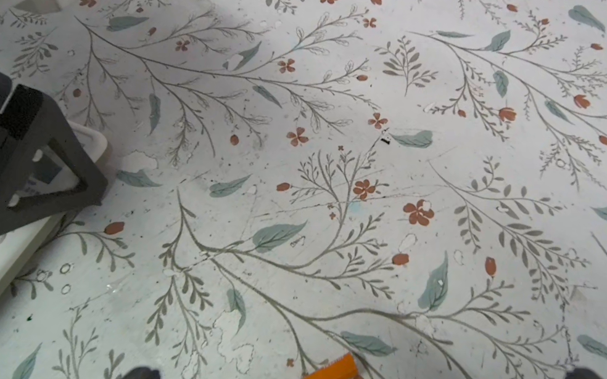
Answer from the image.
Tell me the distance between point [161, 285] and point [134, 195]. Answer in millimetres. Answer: ~61 millimetres.
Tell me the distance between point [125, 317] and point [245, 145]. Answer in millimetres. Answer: ~113 millimetres.
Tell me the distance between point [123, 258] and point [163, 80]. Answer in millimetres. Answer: ~128 millimetres.
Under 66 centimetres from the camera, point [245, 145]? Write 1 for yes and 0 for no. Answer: 1
